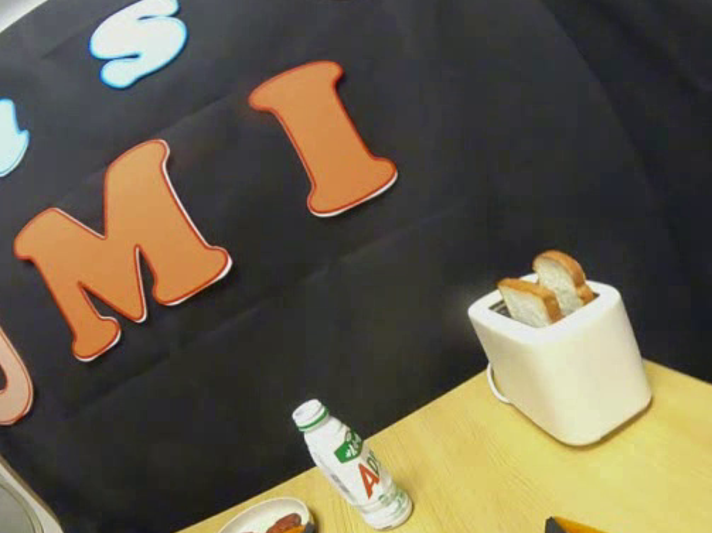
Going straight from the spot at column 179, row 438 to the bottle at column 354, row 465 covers 477 mm.
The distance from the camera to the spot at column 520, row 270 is 785 mm.
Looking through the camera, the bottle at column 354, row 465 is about 424 mm away.
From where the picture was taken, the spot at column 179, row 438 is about 743 mm away.
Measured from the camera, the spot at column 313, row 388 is 758 mm away.
